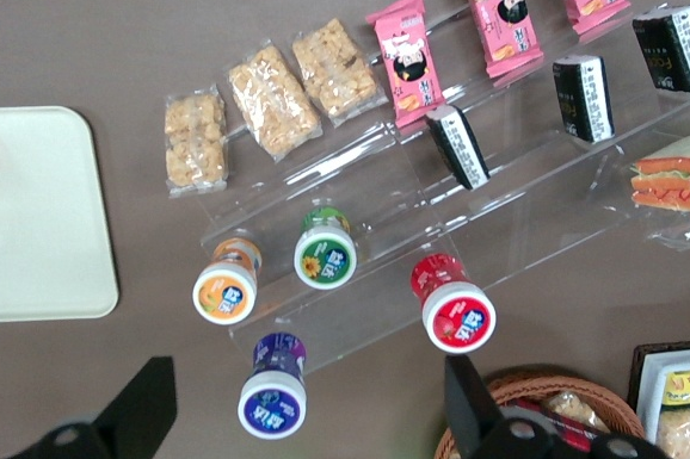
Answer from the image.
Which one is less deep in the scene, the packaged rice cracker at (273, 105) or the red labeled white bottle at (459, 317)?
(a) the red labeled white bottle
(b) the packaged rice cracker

a

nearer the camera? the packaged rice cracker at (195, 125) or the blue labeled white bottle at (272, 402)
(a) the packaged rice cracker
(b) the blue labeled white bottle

b

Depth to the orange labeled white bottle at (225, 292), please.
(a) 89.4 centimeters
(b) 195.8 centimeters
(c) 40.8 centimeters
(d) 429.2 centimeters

c

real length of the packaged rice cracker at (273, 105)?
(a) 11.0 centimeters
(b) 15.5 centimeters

a

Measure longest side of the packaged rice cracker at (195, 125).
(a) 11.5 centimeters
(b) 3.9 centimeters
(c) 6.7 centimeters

a

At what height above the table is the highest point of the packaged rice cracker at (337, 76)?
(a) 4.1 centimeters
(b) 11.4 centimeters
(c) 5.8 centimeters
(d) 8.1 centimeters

c

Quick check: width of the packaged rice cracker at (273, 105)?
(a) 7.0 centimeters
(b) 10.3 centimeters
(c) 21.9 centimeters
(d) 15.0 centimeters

a

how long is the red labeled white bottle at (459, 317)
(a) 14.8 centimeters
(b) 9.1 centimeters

b

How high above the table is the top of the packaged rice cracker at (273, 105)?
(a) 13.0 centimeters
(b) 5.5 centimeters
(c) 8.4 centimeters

b

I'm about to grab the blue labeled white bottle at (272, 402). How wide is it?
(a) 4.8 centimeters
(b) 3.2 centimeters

a

